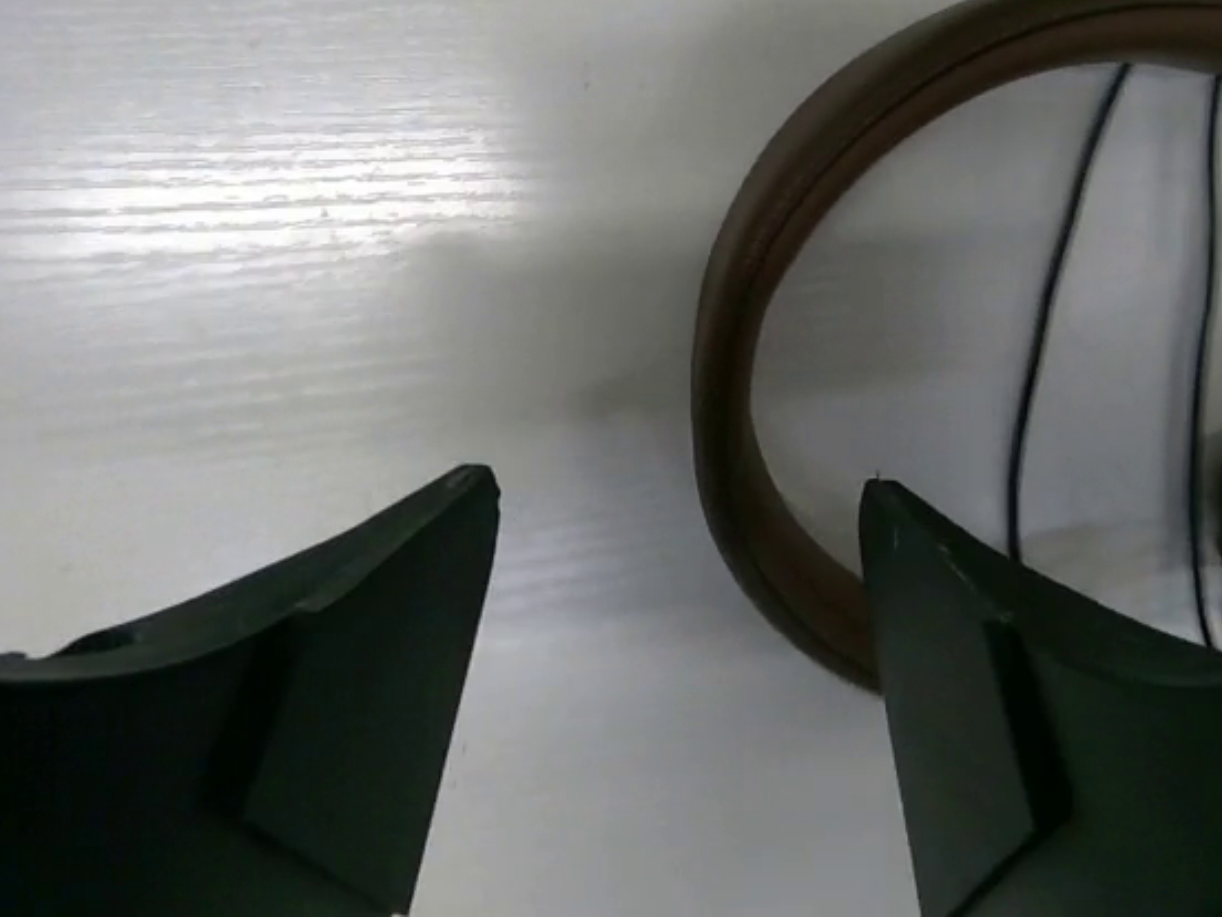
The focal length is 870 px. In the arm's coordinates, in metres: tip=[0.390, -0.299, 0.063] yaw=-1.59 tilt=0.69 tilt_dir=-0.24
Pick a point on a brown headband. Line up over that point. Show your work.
Brown headband: at (1187, 18)
Spot straight below the gripper: (648, 432)
Error right in the picture ≈ 0.084 m
Error up in the picture ≈ 0.079 m
Picture right, in the arm's axes = (cos(yaw), sin(yaw)) = (cos(-1.59), sin(-1.59)) = (-0.019, -1.000)
Picture up, in the arm's axes = (-sin(yaw), cos(yaw)) = (1.000, -0.019)
Move = error right * picture right + error up * picture up = 0.084 * (-0.019, -1.000) + 0.079 * (1.000, -0.019) = (0.077, -0.086) m
Target = tip + move = (0.390, -0.299) + (0.077, -0.086) = (0.467, -0.385) m
Length of the move = sqrt(0.077^2 + (-0.086)^2) = 0.115 m
Lined up to begin with (within 0.02 m)? 0.115 >= 0.02, so no
